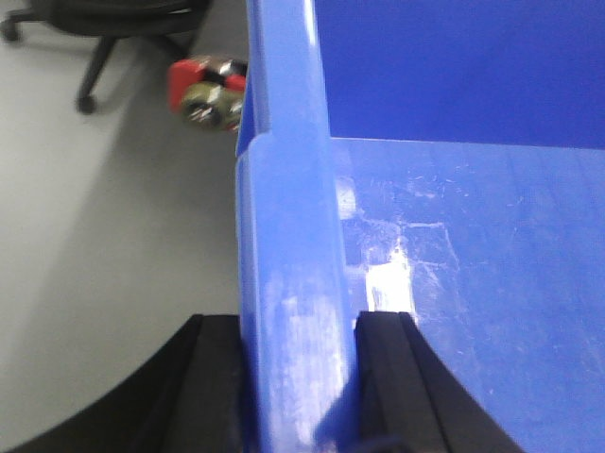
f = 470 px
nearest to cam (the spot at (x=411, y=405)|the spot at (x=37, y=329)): the spot at (x=411, y=405)
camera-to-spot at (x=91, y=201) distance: 133cm
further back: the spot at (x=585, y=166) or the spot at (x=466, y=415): the spot at (x=585, y=166)
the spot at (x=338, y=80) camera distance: 27cm
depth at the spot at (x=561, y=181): 34cm
